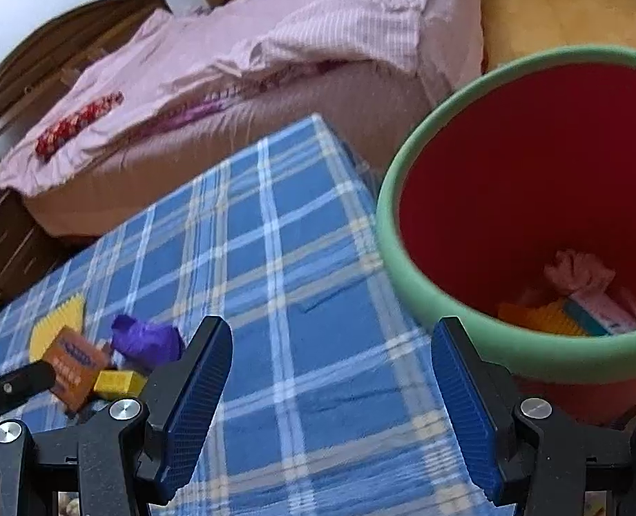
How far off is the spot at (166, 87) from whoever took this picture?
about 106.7 cm
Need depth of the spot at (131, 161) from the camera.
about 113.0 cm
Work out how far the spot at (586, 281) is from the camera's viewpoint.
about 36.9 cm
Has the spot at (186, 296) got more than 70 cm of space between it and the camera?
no
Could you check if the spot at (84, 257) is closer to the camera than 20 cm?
no
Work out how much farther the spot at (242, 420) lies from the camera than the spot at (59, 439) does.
about 15.1 cm
